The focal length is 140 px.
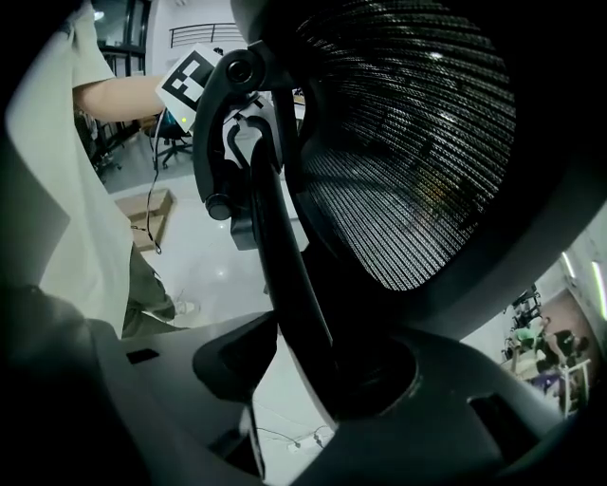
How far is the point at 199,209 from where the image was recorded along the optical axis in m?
1.32

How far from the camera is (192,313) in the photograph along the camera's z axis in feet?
2.65

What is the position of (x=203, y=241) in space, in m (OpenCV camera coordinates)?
(-0.914, -0.005, 1.140)

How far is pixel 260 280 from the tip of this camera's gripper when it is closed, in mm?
1059

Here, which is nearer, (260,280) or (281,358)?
(281,358)

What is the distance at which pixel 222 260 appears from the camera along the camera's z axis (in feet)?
3.57

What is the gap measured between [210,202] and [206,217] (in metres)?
1.33

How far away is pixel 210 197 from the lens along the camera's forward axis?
0.798 ft

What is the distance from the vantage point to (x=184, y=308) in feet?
2.65

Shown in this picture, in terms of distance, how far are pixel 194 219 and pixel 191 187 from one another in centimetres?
42.8

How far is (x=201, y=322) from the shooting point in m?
0.80

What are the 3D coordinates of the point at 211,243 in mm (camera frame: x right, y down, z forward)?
(-836, 12, 1149)

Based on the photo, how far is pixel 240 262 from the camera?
111.8 cm

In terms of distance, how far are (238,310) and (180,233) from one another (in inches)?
37.05

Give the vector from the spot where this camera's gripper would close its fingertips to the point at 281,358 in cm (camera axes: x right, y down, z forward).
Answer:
(-14.6, 70.0, 67.0)

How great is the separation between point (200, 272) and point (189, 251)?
258 millimetres

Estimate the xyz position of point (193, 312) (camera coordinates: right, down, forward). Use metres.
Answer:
(-0.792, 0.505, 0.815)

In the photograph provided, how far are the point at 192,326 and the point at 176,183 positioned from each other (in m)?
1.47

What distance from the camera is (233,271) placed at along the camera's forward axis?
3.497 feet

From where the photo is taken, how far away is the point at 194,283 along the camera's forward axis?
93.1cm

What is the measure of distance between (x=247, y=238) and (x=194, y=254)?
3.520 ft
